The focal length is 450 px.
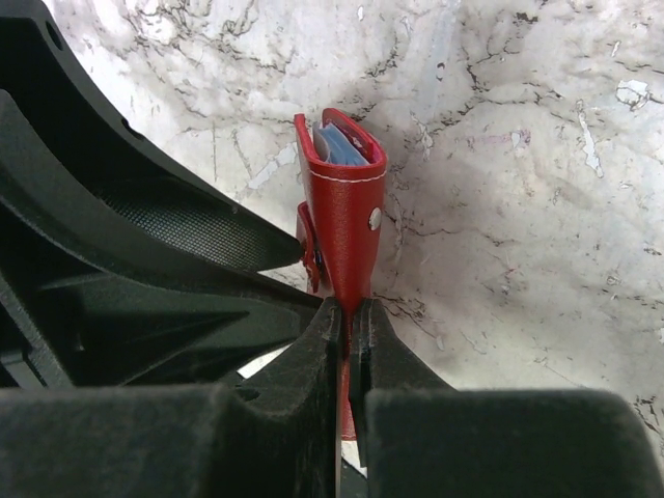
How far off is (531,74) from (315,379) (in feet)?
0.373

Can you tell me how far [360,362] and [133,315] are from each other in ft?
0.233

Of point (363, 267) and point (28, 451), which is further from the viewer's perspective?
point (363, 267)

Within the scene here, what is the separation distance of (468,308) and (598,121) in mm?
81

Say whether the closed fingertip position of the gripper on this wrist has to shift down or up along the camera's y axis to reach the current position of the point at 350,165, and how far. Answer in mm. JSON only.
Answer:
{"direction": "up", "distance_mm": 43}

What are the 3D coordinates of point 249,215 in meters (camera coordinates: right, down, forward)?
(-0.030, -0.013, 0.173)

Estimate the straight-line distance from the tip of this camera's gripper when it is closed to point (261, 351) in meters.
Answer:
0.037

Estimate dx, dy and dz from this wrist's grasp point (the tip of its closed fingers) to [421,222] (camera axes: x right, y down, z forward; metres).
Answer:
(0.028, -0.030, 0.026)

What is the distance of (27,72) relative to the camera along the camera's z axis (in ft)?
0.410

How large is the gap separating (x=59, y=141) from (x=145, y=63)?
0.156 m

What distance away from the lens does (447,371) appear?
7.35 inches

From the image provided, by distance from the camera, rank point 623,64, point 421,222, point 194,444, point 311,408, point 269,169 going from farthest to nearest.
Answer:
1. point 269,169
2. point 421,222
3. point 623,64
4. point 311,408
5. point 194,444

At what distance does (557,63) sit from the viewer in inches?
5.04

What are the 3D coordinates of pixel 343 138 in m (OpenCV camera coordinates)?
(0.004, -0.034, 0.140)

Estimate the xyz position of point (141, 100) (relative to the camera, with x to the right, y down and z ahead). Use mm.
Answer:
(-114, -90, 283)

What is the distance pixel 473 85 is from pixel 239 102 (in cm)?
12.3

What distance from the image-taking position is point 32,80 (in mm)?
126

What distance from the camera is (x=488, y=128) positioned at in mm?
148

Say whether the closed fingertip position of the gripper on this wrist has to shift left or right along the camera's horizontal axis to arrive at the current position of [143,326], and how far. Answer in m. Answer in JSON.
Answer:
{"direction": "left", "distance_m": 0.061}

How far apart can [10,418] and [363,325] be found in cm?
8.7

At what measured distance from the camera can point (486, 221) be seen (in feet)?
0.515

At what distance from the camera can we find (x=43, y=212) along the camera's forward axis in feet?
0.288

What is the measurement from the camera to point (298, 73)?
19.6 cm

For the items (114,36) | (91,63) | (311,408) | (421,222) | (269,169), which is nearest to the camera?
(311,408)

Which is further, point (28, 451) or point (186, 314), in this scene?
point (186, 314)

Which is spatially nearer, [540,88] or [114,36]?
[540,88]

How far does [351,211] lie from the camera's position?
0.120m
